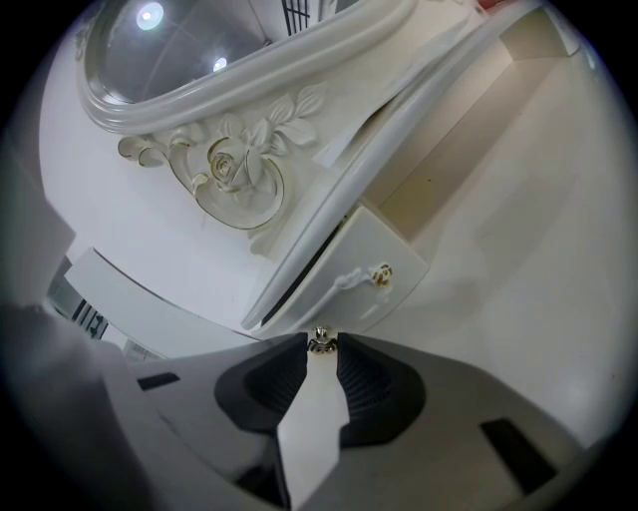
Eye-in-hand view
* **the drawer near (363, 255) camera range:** 0.09 m.
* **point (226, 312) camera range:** 0.55 m.
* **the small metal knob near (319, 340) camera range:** 0.10 m.
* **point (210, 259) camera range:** 0.35 m.
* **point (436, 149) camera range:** 0.13 m.
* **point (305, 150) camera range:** 0.15 m.
